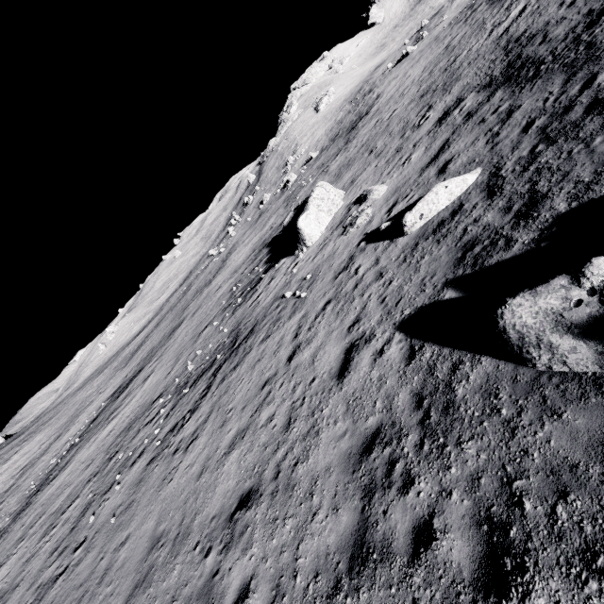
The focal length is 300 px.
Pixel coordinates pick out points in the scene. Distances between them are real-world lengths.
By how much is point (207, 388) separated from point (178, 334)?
62.1 feet

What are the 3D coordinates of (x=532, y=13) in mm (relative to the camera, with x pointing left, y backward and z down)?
(-14589, -19094, -18229)

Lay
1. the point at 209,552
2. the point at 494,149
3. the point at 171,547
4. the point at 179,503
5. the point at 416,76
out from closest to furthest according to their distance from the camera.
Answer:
the point at 209,552
the point at 171,547
the point at 179,503
the point at 494,149
the point at 416,76

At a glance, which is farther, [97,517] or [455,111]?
[455,111]

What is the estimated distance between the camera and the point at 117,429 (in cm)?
2256

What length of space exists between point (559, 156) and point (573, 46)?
8.20 meters

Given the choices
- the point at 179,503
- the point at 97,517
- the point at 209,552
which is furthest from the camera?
the point at 97,517

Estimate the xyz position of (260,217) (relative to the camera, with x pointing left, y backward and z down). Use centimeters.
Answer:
(766, -5509, -1541)

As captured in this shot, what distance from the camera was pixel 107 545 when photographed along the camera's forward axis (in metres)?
11.5

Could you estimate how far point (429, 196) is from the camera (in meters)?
10.9

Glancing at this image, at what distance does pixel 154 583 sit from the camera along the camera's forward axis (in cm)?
820

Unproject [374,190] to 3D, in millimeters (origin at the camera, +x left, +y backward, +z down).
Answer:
(-4101, -17156, -6353)

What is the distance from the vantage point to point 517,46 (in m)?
17.1

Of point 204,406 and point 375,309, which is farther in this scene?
point 204,406

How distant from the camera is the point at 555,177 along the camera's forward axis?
24.9ft

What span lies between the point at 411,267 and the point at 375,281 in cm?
144

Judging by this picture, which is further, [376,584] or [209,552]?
[209,552]

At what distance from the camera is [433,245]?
31.5 feet

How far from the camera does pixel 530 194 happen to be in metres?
7.84

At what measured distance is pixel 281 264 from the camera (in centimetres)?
2186

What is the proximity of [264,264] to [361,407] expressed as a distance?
2042cm

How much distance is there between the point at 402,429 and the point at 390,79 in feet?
197

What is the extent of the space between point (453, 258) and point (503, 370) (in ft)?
13.4
